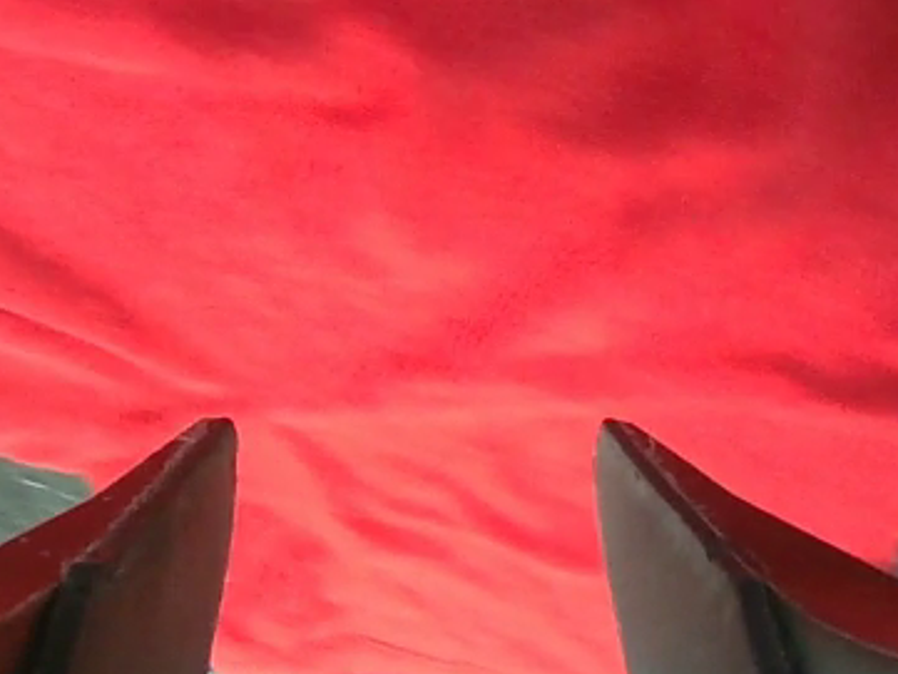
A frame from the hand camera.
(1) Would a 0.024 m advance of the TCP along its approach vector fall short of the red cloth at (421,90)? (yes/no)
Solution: yes
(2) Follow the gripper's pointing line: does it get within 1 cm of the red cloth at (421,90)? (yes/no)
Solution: no
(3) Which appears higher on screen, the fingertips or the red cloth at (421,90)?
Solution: the red cloth at (421,90)
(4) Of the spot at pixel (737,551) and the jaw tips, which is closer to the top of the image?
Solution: the jaw tips
